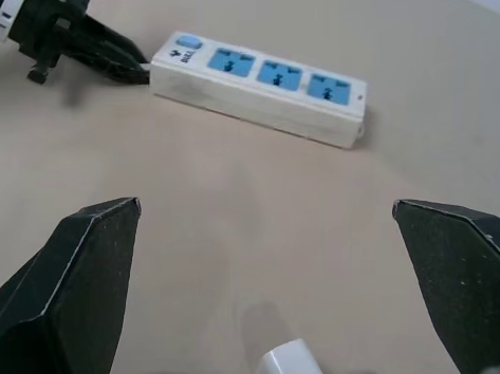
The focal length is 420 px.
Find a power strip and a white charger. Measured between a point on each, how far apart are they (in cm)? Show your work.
Power strip: at (259, 88), depth ≈ 33.4 cm
White charger: at (288, 370), depth ≈ 18.6 cm
Gap in the image plane ≈ 15.5 cm
Depth gap = 33.4 − 18.6 = 14.8 cm
Total distance = √(gap in the image plane² + depth gap²) = √(15.5² + 14.8²) = 21.4 cm
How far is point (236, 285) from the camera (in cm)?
24.5
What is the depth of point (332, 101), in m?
0.34
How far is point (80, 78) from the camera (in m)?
0.36
